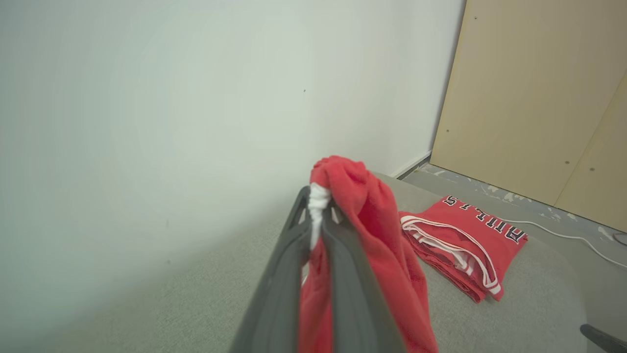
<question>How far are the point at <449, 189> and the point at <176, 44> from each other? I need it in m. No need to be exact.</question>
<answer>1.10</answer>
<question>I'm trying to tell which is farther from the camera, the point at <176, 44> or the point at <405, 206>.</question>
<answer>point at <405, 206></answer>
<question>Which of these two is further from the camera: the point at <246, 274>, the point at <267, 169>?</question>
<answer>point at <267, 169></answer>
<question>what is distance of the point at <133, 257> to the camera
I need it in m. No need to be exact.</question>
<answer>0.45</answer>
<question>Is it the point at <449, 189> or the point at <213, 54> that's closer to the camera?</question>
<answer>point at <213, 54></answer>
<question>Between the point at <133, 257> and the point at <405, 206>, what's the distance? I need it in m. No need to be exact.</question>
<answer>0.55</answer>
